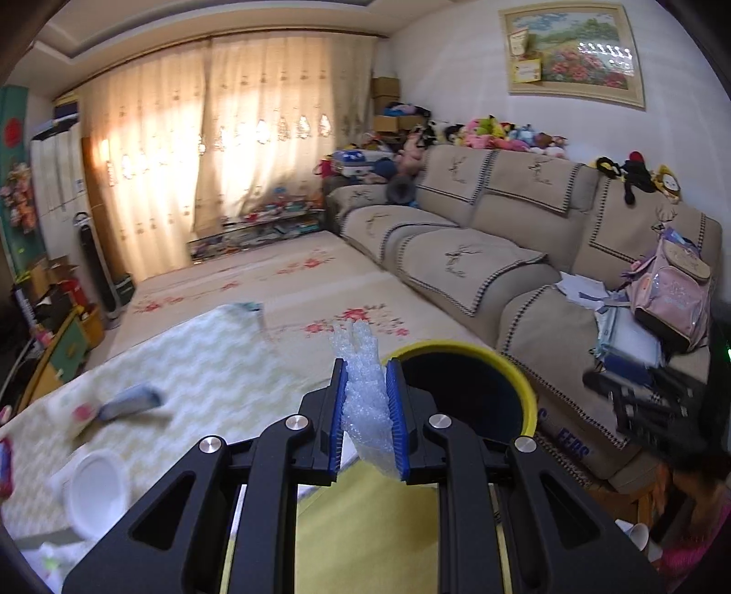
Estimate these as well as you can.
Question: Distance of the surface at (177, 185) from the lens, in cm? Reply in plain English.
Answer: The surface at (177, 185) lies at roughly 202 cm from the camera.

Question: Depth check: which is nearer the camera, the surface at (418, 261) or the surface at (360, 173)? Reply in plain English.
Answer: Of the surface at (418, 261) and the surface at (360, 173), the lower depth value goes to the surface at (418, 261).

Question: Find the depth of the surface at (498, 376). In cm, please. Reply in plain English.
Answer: Measured from the camera, the surface at (498, 376) is 38 cm away.

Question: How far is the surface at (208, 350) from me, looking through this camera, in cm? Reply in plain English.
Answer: The camera sees the surface at (208, 350) at a depth of 34 cm.

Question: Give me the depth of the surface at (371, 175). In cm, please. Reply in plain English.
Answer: Seen from the camera, the surface at (371, 175) lies at a depth of 215 cm.

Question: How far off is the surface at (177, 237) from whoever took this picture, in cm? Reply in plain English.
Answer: Measured from the camera, the surface at (177, 237) is 221 cm away.

